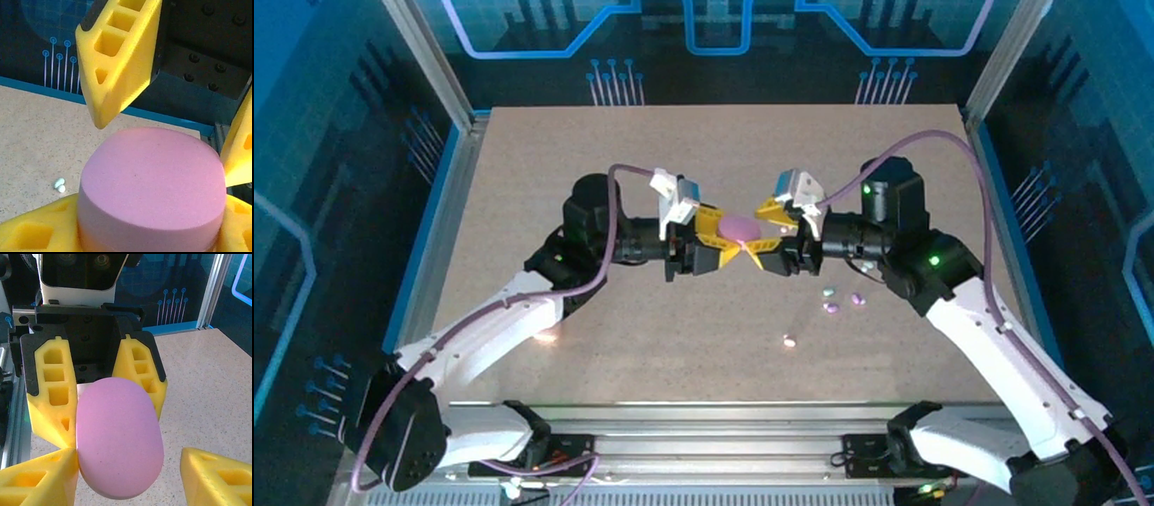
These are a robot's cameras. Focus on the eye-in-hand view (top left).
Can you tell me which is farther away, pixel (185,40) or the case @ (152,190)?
pixel (185,40)
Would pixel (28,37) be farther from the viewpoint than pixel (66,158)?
Yes.
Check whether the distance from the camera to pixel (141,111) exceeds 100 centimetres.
No.
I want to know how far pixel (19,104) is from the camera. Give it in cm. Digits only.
67
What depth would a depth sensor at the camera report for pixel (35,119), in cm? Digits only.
64
